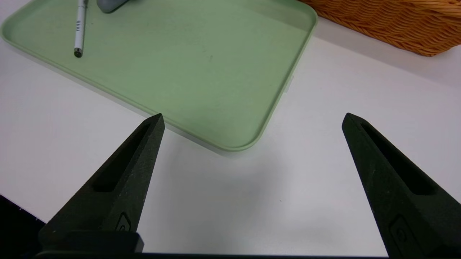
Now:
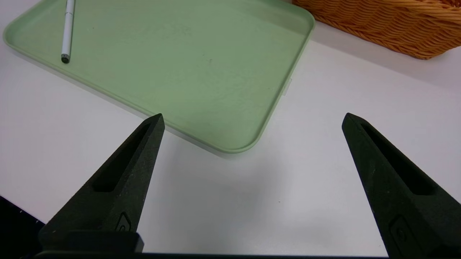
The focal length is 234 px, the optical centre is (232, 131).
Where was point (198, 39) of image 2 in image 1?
[199, 35]
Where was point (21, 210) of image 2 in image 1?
[20, 208]
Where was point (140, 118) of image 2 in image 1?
[141, 116]
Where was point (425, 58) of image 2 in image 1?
[430, 55]
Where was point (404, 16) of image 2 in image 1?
[410, 11]
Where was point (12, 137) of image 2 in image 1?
[10, 135]
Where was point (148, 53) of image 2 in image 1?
[147, 49]
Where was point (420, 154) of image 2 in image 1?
[423, 153]
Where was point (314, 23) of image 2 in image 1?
[317, 19]
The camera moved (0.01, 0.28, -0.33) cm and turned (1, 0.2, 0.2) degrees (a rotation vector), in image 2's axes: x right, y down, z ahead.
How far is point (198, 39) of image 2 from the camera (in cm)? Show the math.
Same point in image 1: (199, 35)
Lens distortion: small
Without the rotation = (199, 35) rotated by (-1, -0.2, -0.2) degrees = (198, 40)
Shift in y = 40 - 39 = 1 px, too small to triangulate
Depth: about 33.7 cm
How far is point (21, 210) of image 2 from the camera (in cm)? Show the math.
Same point in image 1: (20, 208)
Lens distortion: small
Without the rotation = (20, 208) rotated by (-1, -0.2, -0.2) degrees = (18, 214)
Shift in y = 214 - 210 = 4 px, too small to triangulate
Depth: about 23.5 cm
